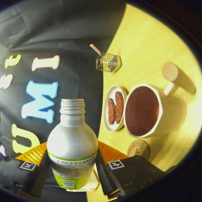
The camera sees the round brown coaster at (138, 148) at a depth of eighteen centimetres.
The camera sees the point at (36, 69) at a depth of sixty-one centimetres.
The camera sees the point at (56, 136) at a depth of eight centimetres.
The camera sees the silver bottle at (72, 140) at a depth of eight centimetres.
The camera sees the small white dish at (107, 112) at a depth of thirty-eight centimetres.
